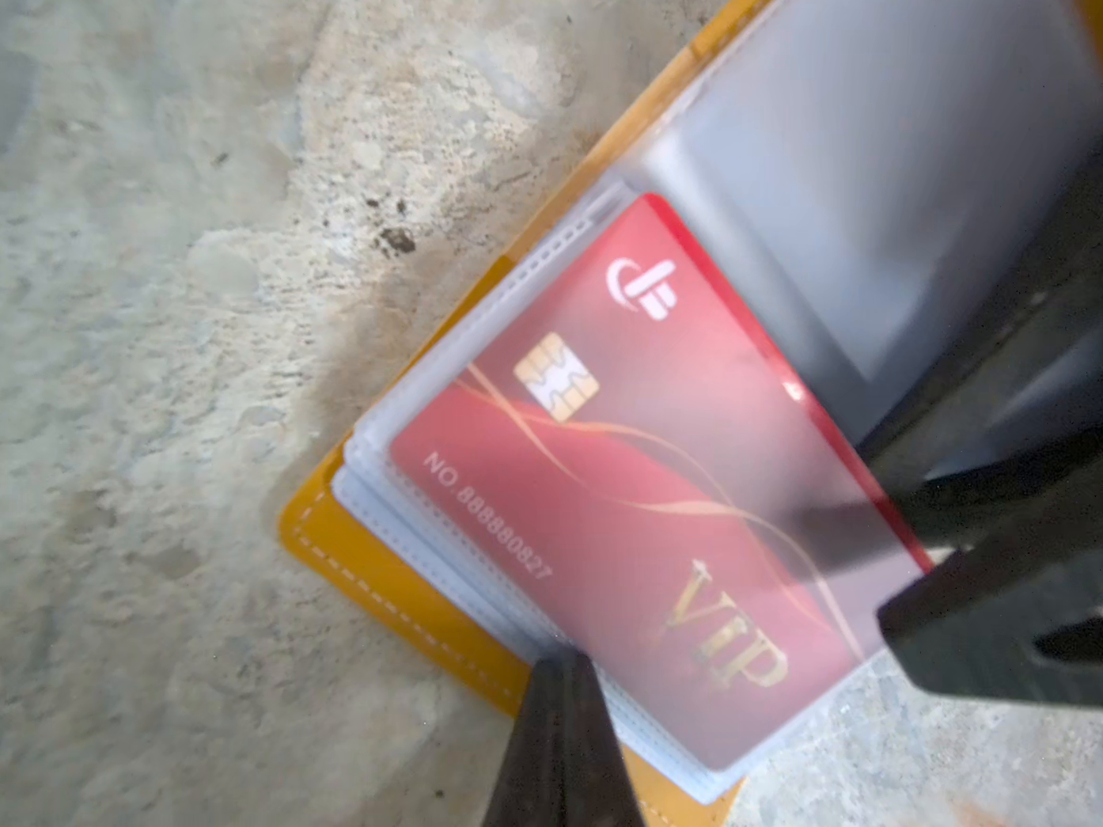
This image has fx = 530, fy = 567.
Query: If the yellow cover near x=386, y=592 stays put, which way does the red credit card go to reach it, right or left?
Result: left
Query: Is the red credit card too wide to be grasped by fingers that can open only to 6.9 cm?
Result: no
